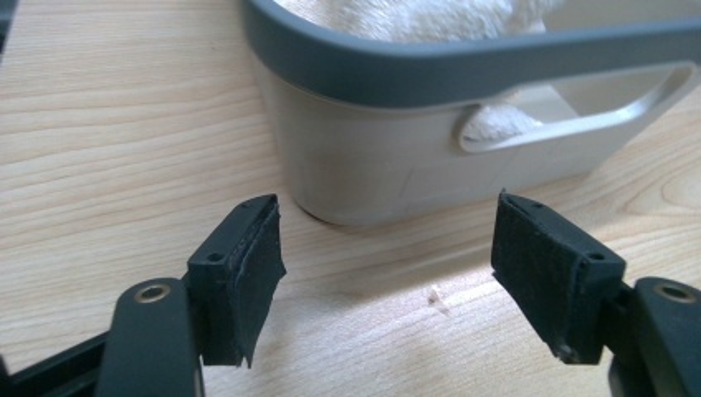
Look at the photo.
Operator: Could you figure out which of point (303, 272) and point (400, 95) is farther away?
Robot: point (303, 272)
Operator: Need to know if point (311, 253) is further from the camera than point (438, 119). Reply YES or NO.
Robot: YES
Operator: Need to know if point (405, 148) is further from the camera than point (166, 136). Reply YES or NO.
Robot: NO
